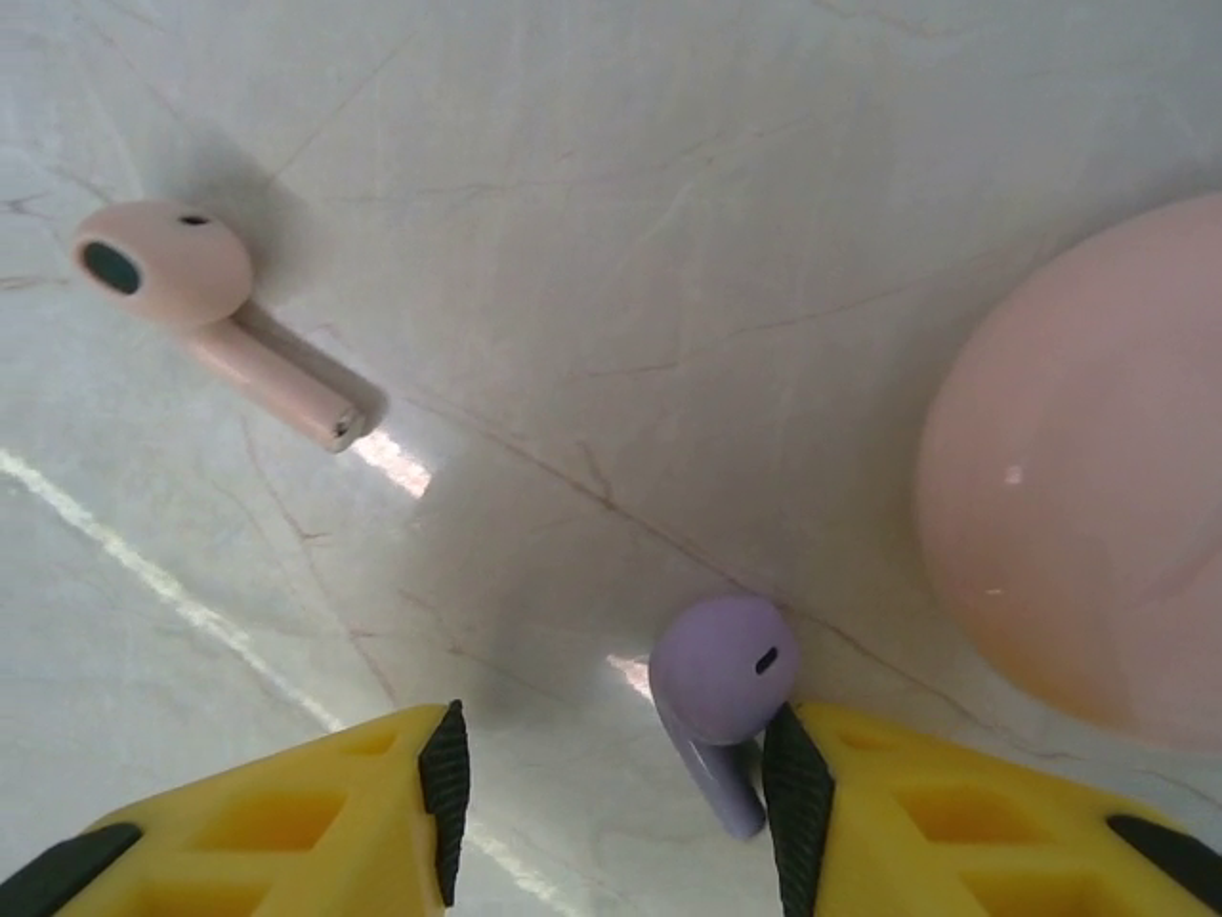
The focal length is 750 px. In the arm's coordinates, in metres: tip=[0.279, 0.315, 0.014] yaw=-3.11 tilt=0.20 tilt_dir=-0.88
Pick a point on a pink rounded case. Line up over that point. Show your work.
Pink rounded case: at (1098, 478)
Spot straight below the gripper: (616, 728)
Gap right in the picture ~ 0.040 m
Gap up in the picture ~ 0.042 m
Picture right, in the arm's axes = (cos(yaw), sin(yaw)) = (cos(-3.11), sin(-3.11)) = (-1.000, -0.032)
Picture up, in the arm's axes = (-sin(yaw), cos(yaw)) = (0.032, -1.000)
Move = gap right * picture right + gap up * picture up = 0.040 * (-1.000, -0.032) + 0.042 * (0.032, -1.000) = (-0.039, -0.043) m
New position = tip + move = (0.279, 0.315) + (-0.039, -0.043) = (0.240, 0.272) m
Distance to move = sqrt((-0.039)**2 + (-0.043)**2) = 0.058 m
Already lined up (within 0.02 m)? 0.058 >= 0.02, so no
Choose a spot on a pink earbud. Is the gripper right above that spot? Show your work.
Pink earbud: at (172, 277)
Spot straight below the gripper: (616, 728)
Gap right in the picture ~ -0.041 m
Gap up in the picture ~ 0.057 m
Picture right, in the arm's axes = (cos(yaw), sin(yaw)) = (cos(-3.11), sin(-3.11)) = (-1.000, -0.032)
Picture up, in the arm's axes = (-sin(yaw), cos(yaw)) = (0.032, -1.000)
Move = gap right * picture right + gap up * picture up = -0.041 * (-1.000, -0.032) + 0.057 * (0.032, -1.000) = (0.043, -0.056) m
New position = tip + move = (0.279, 0.315) + (0.043, -0.056) = (0.322, 0.259) m
Distance to move = sqrt(0.043**2 + (-0.056)**2) = 0.071 m
Lined up (within 0.02 m)? 0.071 >= 0.02, so no
